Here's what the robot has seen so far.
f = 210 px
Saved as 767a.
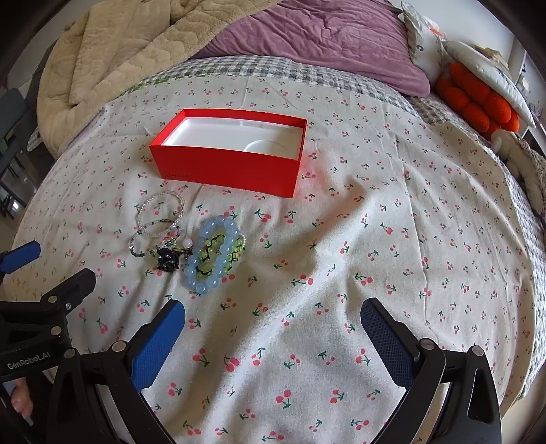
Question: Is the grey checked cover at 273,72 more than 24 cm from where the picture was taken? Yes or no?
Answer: yes

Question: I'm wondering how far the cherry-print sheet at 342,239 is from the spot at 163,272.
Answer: Around 18.1 cm.

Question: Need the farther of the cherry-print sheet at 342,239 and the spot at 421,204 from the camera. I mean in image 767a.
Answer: The more distant is the spot at 421,204.

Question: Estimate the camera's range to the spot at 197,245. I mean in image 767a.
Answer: That's 20.4 cm.

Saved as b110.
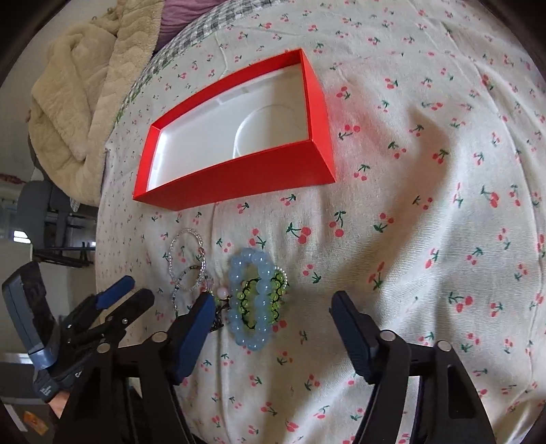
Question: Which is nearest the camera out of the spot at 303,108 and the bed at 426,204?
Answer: The closer one is the bed at 426,204.

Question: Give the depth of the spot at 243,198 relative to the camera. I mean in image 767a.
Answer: The depth is 23.3 cm.

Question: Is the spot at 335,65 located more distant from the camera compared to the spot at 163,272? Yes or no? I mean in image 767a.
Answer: yes

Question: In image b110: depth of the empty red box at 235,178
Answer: About 13.7 cm.

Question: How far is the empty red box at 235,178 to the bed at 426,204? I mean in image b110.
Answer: Estimated: 12.1 cm.

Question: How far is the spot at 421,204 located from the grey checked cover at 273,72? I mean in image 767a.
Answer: ~40.3 cm

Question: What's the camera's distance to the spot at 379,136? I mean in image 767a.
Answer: I'd say 29.9 cm.

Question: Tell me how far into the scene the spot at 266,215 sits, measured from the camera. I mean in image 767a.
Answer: The spot at 266,215 sits about 22.5 cm away.

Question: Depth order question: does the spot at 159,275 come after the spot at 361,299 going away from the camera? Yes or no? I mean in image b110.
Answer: yes

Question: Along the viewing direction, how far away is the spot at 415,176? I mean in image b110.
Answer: I'd estimate 10.8 cm.

